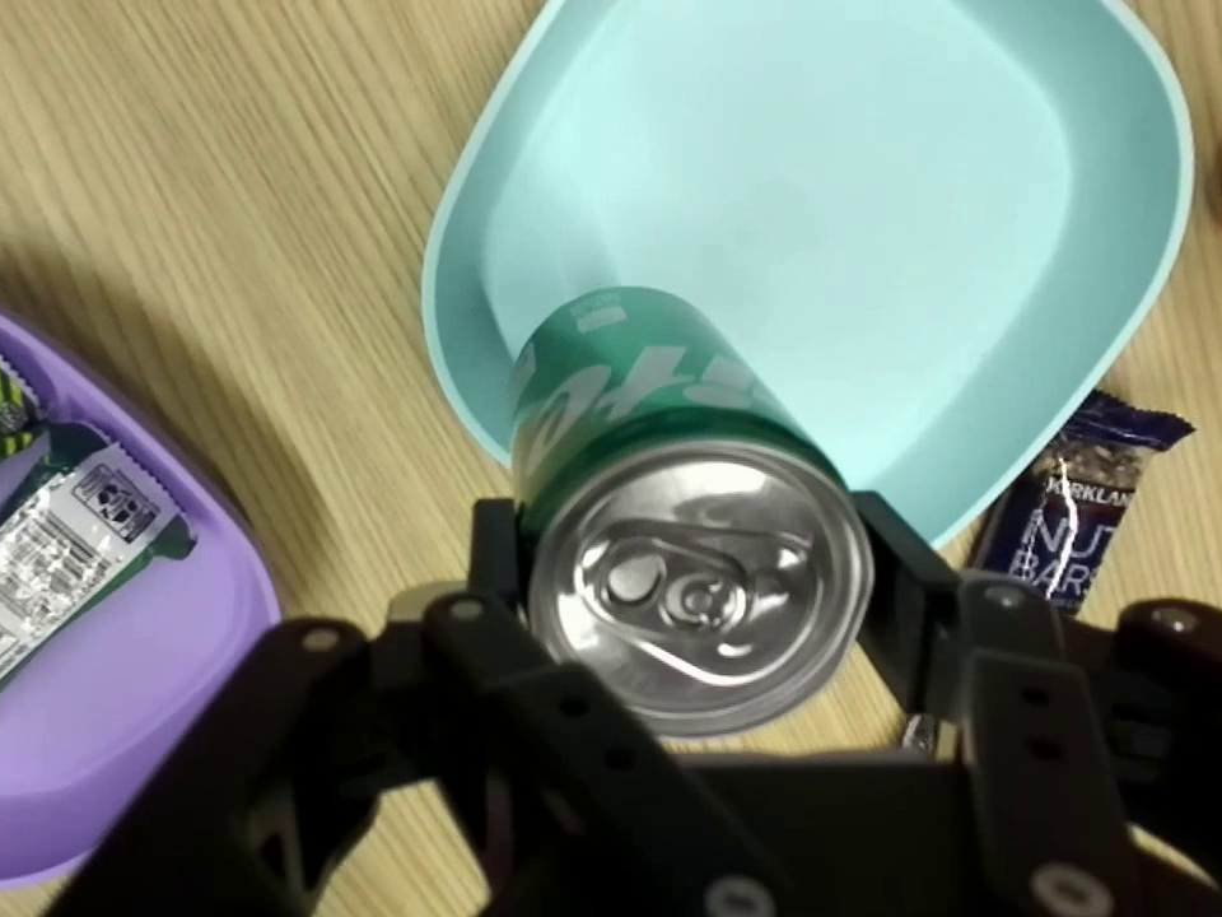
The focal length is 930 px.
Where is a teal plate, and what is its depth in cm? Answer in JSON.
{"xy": [886, 173], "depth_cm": 27.0}
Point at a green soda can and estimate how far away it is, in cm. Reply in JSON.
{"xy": [694, 533], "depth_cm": 14.6}
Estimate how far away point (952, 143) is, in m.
0.268
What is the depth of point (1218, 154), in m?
0.274
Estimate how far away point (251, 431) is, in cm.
29.1
